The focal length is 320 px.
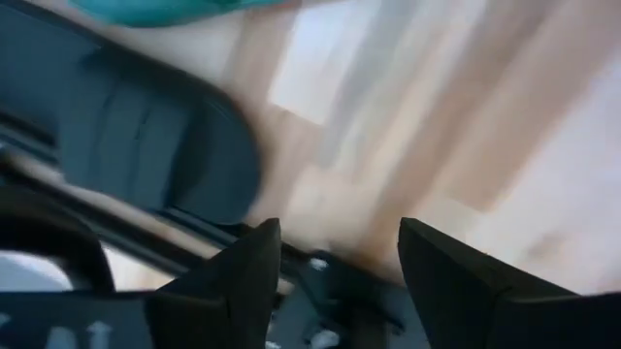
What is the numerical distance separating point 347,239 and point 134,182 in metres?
0.16

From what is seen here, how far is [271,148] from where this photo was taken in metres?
0.24

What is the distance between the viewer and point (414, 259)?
0.09 meters

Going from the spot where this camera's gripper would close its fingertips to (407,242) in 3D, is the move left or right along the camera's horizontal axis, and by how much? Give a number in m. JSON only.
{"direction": "right", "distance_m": 0.019}

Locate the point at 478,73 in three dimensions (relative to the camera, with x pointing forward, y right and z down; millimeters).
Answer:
(191, 102, -64)

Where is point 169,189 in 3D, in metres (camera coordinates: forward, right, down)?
(0.214, -0.098, 0.008)

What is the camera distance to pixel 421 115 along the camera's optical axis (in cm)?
20.8

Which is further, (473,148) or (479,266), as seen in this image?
(473,148)

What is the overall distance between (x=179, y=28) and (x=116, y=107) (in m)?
0.07

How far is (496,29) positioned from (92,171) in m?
0.27

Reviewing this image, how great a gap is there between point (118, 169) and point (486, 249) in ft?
0.88

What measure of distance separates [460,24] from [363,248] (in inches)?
6.79

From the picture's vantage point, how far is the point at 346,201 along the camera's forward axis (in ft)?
0.80

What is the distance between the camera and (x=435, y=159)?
8.56 inches

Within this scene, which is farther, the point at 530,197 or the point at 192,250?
the point at 192,250

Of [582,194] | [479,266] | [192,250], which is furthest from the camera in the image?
[192,250]

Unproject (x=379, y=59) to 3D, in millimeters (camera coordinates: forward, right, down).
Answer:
(199, 42, -75)

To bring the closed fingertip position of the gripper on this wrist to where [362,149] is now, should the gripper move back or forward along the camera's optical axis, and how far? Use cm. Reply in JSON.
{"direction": "forward", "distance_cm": 11.5}

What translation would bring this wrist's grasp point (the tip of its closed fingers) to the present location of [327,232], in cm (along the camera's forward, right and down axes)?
(14.9, 0.2, 2.6)

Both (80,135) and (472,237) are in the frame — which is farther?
(472,237)

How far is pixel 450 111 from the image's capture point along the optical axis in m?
0.20

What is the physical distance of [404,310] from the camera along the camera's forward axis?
0.786ft

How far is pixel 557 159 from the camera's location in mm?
202

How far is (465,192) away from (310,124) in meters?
0.12

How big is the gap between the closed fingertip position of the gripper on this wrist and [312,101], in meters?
0.13

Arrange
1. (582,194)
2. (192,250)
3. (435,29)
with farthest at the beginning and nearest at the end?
1. (192,250)
2. (582,194)
3. (435,29)

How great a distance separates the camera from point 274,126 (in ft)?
0.75
